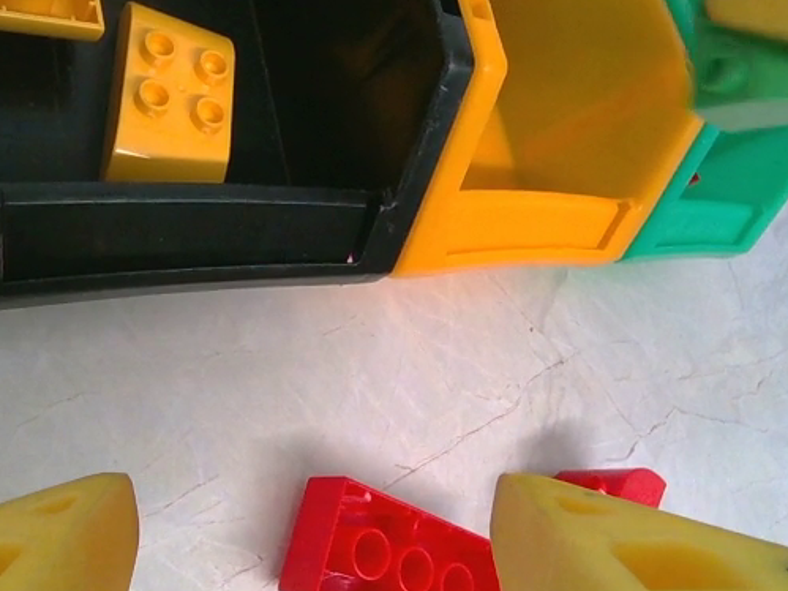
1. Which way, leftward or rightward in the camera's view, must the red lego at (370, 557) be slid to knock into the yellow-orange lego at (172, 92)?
Leftward
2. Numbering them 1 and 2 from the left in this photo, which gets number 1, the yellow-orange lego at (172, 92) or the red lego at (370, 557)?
The yellow-orange lego
